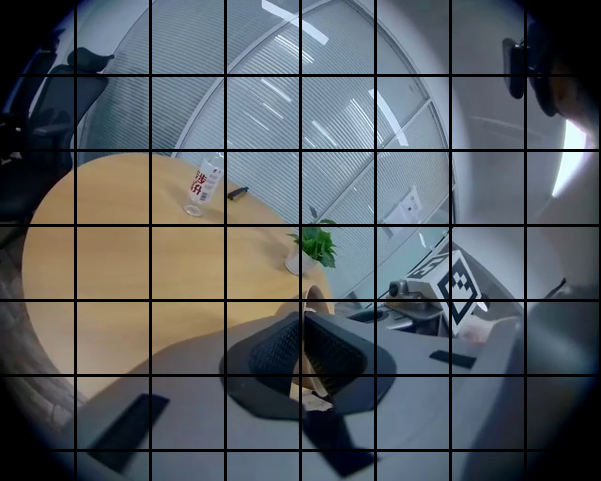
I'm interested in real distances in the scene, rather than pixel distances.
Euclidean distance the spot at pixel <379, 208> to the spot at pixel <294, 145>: 778 millimetres.
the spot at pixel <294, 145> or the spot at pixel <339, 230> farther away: The spot at pixel <339, 230>.
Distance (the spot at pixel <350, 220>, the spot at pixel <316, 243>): 731 millimetres.
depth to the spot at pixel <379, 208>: 1018 millimetres.
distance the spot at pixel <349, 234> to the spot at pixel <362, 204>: 257 millimetres.
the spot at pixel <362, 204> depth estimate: 995 millimetres.
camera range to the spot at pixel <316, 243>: 419 millimetres.
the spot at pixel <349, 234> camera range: 1103 millimetres.
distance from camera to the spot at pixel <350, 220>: 1046 millimetres.
